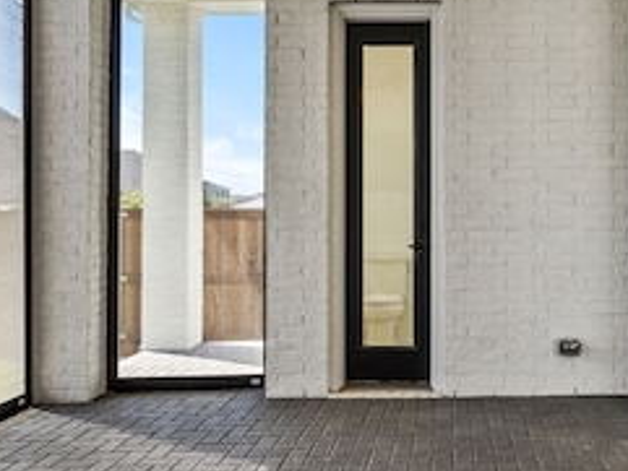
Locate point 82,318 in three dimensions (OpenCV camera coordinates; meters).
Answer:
(-1.29, 0.47, 4.93)

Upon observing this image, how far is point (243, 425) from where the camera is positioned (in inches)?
166

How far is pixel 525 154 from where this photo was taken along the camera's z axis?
4.58 meters

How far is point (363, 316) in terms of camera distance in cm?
498

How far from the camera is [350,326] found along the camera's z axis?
5.00m

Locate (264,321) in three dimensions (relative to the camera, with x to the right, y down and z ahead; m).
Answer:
(-0.27, 0.51, 4.94)

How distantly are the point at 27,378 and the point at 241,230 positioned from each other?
1447mm

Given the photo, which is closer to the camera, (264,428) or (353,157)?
(264,428)

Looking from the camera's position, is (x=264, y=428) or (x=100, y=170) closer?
(x=264, y=428)

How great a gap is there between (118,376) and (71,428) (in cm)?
83

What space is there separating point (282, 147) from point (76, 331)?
159 centimetres

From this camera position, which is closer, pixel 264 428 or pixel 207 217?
pixel 264 428

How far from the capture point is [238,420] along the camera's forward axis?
4.34 m

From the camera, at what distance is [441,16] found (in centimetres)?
467

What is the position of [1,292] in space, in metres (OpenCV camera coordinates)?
(-1.63, 0.30, 4.65)

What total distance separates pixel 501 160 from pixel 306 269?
132 cm

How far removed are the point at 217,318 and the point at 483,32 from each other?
95.4 inches

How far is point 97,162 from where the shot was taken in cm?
501

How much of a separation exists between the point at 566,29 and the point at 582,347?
1892 millimetres

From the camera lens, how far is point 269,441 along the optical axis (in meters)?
3.91

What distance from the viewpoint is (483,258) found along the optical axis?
15.3ft
